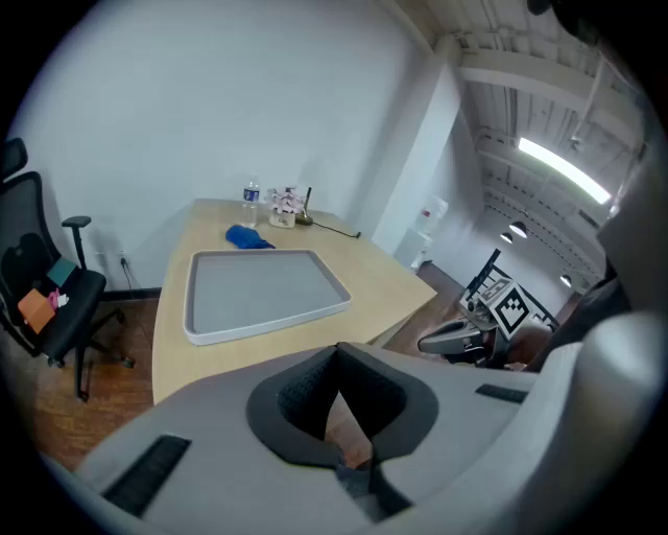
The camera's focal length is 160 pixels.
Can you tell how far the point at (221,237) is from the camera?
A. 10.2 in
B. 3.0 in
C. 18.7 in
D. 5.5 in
C
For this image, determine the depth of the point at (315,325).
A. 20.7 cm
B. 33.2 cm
B
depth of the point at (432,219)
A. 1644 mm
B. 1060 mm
A
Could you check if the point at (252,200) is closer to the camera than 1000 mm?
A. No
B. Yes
B
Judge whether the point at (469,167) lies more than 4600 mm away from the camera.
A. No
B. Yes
A
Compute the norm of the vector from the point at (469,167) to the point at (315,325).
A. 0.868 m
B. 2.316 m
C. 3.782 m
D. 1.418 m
C
